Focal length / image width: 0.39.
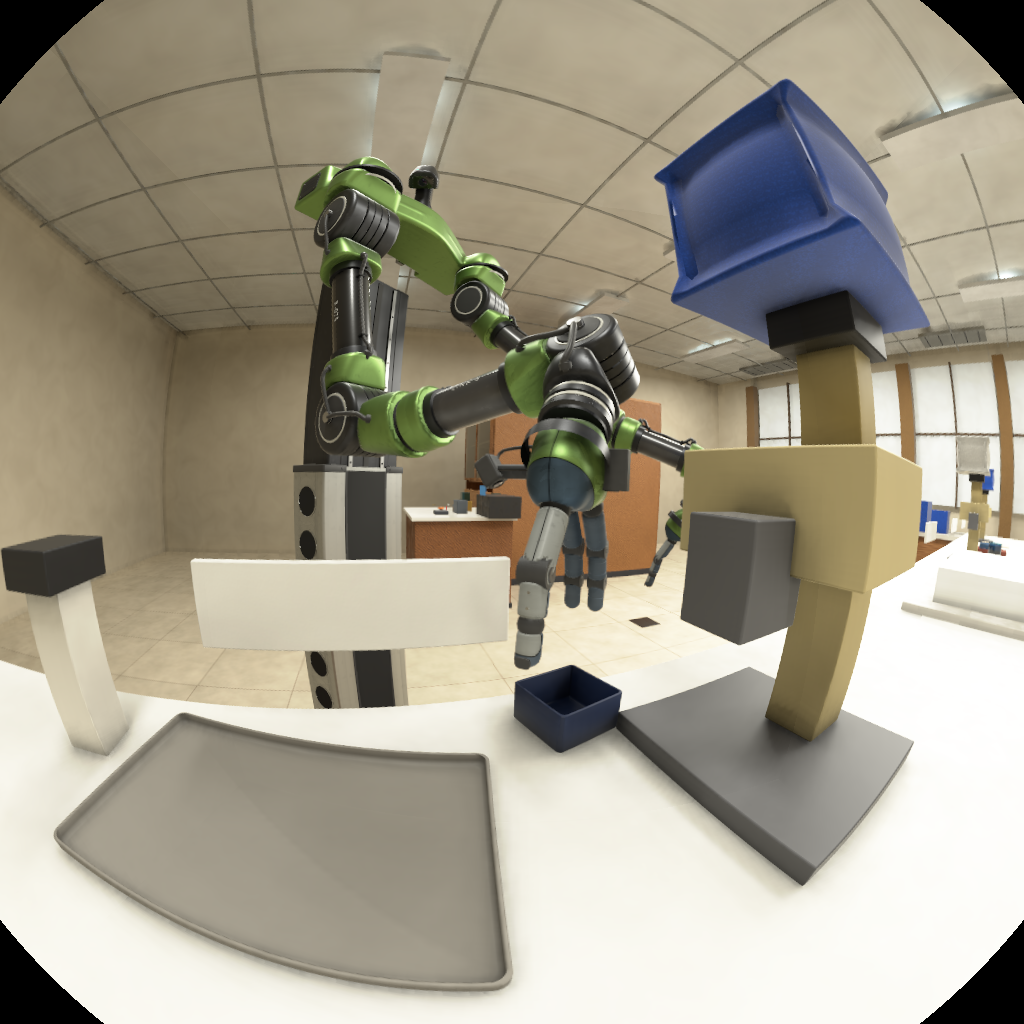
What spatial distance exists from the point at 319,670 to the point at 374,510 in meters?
0.397

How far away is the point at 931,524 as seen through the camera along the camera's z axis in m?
1.189

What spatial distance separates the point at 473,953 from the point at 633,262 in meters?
4.568

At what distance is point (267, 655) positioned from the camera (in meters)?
2.090

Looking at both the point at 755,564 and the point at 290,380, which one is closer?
the point at 755,564

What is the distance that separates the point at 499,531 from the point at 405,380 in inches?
135.34

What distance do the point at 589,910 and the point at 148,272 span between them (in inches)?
219.96

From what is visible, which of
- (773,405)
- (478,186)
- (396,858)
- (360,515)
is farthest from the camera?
(773,405)

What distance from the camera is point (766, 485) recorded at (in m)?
0.243

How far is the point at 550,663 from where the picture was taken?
7.740ft

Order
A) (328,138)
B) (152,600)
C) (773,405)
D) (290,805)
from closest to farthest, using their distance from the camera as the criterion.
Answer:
(290,805) < (328,138) < (152,600) < (773,405)

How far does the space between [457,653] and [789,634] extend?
2.372 metres

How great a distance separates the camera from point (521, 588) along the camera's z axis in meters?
0.244

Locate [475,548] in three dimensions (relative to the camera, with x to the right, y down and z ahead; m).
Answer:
(-0.307, 0.307, 3.305)

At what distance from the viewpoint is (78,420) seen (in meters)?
2.288

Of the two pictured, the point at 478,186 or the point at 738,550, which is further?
the point at 478,186

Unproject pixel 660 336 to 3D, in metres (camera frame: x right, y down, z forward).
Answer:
(2.326, -2.749, 5.467)

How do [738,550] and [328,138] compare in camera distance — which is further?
[328,138]

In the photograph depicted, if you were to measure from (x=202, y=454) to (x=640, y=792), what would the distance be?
257.60 inches

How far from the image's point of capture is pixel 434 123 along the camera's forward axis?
1.636 m

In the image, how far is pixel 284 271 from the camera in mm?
3366

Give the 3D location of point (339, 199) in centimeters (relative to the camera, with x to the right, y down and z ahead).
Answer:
(-28.9, -52.4, 47.1)

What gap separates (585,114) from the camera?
1477mm
